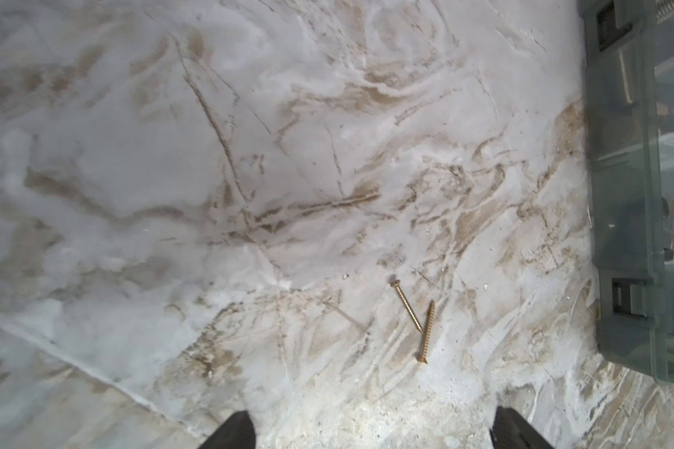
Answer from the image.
Moving straight along its axis, the tool tip reaches the level of the thin gold screw @ (395, 284) after 110 mm.
The lateral move that lines the hand up with the thin gold screw @ (395, 284) is 14 mm right.
